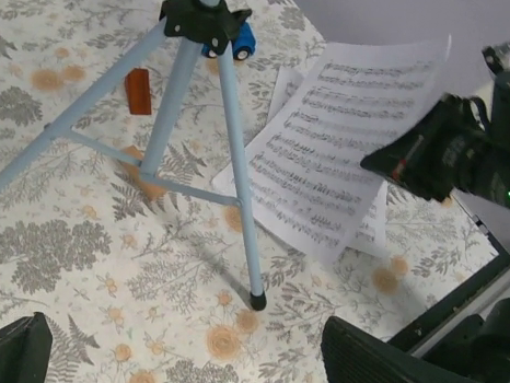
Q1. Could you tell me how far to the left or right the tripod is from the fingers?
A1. 9 mm right

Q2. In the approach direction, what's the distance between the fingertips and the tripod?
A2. ~285 mm

